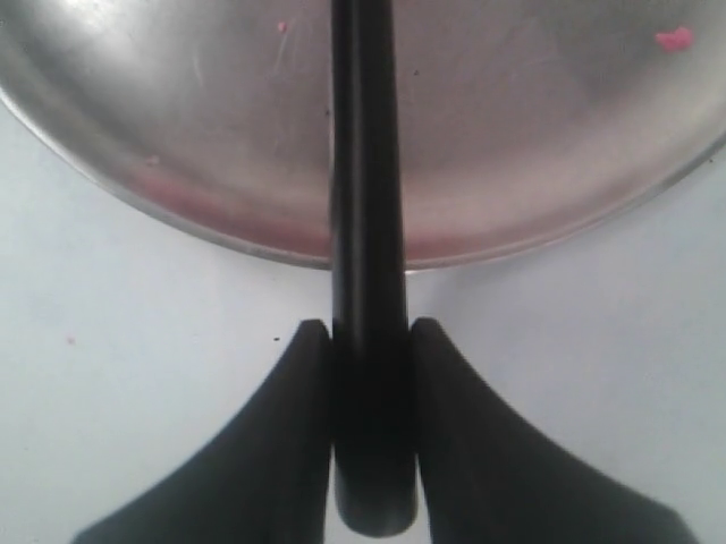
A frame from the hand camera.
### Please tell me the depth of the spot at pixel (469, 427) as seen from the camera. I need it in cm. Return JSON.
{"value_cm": 7.8}

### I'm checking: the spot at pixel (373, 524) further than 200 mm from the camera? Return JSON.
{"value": false}

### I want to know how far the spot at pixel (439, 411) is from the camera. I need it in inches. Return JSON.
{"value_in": 3.3}

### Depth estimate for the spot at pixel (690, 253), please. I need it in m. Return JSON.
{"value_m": 0.166}

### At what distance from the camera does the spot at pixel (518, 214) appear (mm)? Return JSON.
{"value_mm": 157}

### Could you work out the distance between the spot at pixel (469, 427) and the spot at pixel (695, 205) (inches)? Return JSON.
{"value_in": 4.9}

